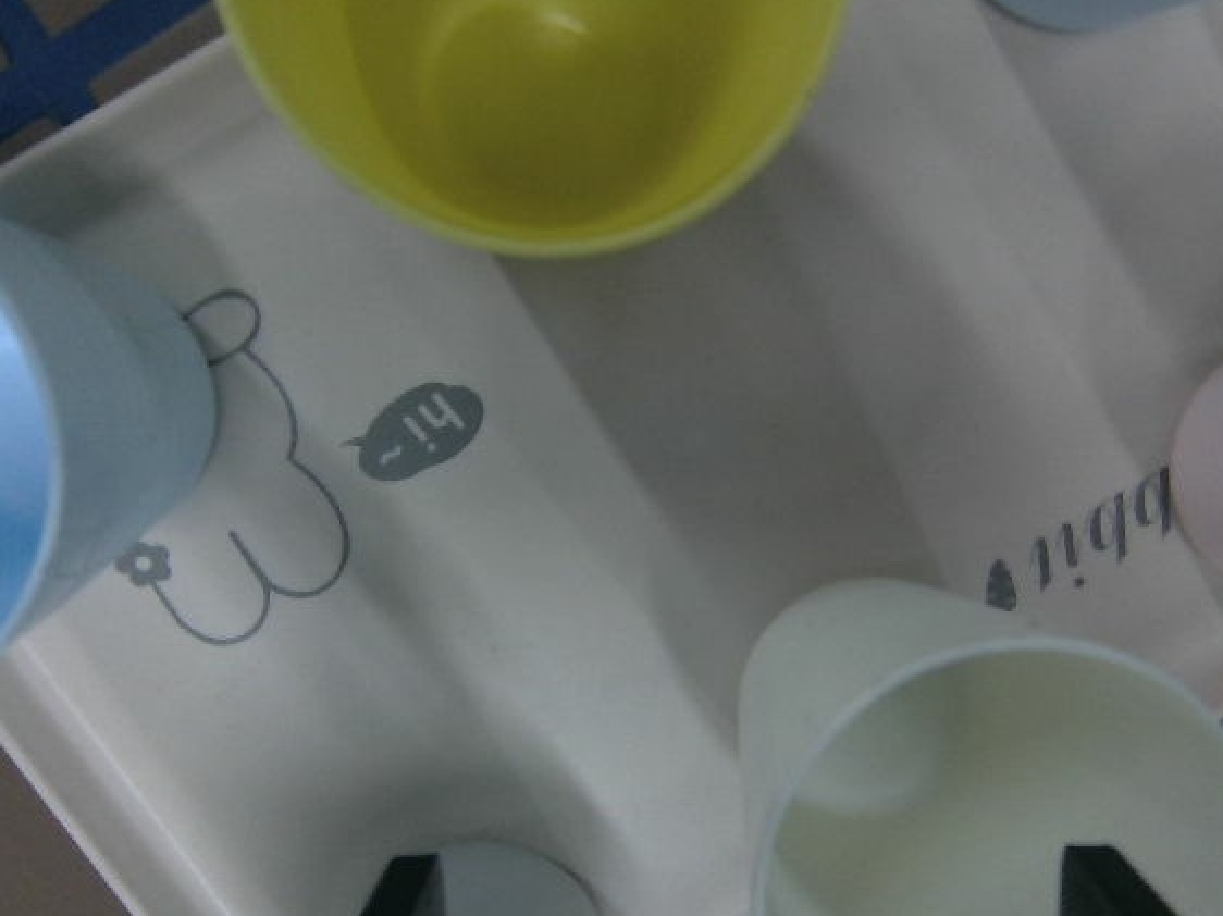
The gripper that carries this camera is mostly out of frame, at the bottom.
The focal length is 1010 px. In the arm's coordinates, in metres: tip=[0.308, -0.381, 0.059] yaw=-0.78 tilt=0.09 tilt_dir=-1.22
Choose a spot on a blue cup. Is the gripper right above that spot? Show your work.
Blue cup: at (88, 381)
Going straight down, the gripper lands at: (745, 872)
Error right in the image ≈ -0.089 m
Error up in the image ≈ 0.080 m
Image right, in the arm's axes = (cos(yaw), sin(yaw)) = (cos(-0.78), sin(-0.78)) = (0.711, -0.703)
Image up, in the arm's axes = (-sin(yaw), cos(yaw)) = (0.703, 0.711)
Move = error right × image right + error up × image up = -0.089 × (0.711, -0.703) + 0.080 × (0.703, 0.711) = (-0.007, 0.119) m
Target = tip + move = (0.308, -0.381) + (-0.007, 0.119) = (0.301, -0.262) m
Distance to move = √((-0.007)² + 0.119²) = 0.119 m
Lined up (within 0.02 m)? 0.119 ≥ 0.02, so no
